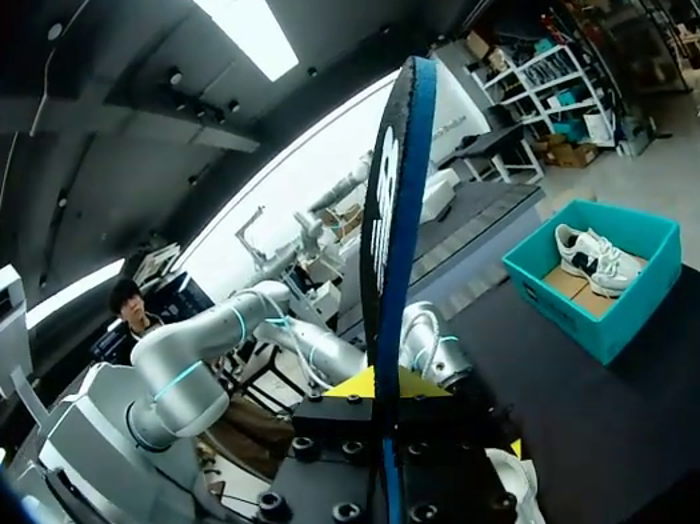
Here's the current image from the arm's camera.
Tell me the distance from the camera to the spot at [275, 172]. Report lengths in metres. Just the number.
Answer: 4.65
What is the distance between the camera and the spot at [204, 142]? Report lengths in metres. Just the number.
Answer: 2.94
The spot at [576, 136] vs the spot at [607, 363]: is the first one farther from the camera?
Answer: Yes
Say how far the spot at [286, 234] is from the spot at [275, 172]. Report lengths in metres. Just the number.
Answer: 1.10
